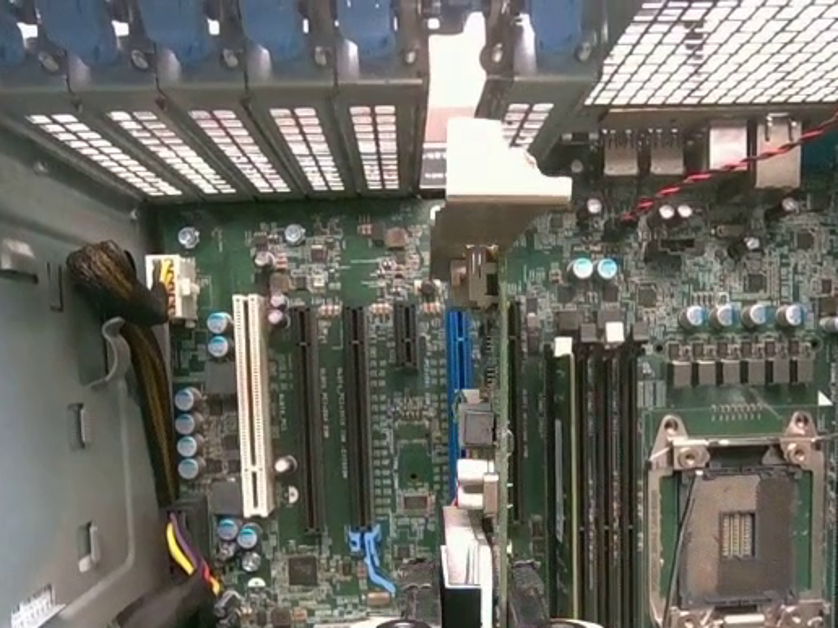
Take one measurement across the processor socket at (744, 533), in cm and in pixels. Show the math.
Actual size ≈ 7.7 cm
Endpoints: (648, 535), (824, 532)
Size in the image = sqrt((824 - 648)^2 + (535 - 532)^2) = 176 px
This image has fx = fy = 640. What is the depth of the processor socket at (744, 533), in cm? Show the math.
Depth = focal length * actual size / size in the image = 640 * 7.7 / 176 = 28.0 cm
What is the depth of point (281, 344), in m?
0.255
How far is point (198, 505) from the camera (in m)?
0.247
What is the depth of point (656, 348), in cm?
26.3
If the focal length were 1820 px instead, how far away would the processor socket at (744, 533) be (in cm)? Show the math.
Depth = focal length * actual size / size in the image = 1820 * 7.7 / 176 = 79.6 cm
